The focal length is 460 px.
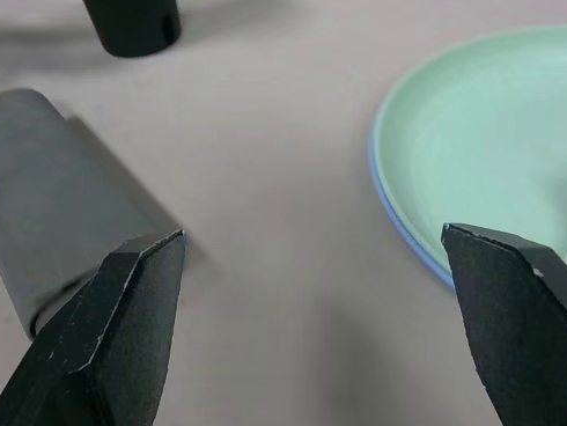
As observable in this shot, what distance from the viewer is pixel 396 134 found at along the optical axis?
0.22m

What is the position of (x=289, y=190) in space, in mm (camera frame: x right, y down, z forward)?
(3, -11, 213)

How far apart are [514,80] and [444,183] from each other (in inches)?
3.61

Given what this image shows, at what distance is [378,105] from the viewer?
0.25 meters

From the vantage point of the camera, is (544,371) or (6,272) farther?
(6,272)

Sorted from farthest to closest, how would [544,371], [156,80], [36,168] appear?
[156,80] > [36,168] > [544,371]

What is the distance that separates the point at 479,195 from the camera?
0.664 feet

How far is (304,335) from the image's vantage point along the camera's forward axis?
164 millimetres

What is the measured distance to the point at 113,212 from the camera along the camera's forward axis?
0.18 meters

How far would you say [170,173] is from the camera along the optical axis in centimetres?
22.7

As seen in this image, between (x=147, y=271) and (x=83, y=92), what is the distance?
0.24 metres

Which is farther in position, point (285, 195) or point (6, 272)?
point (285, 195)

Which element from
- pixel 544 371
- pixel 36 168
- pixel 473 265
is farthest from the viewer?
pixel 36 168

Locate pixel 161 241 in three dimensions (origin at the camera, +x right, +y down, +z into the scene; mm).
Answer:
(-25, 6, 92)

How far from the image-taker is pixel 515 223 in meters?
0.19

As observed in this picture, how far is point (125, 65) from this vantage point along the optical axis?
300 millimetres

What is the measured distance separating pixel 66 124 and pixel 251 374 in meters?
0.16

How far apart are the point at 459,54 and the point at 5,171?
0.24 metres

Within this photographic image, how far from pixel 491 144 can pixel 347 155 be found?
2.72 inches

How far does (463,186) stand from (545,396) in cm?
14.7

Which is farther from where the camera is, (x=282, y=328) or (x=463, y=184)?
(x=463, y=184)

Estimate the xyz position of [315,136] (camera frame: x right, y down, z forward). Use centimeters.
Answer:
(1.6, -4.0, 23.7)

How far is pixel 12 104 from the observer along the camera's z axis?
23.2 centimetres
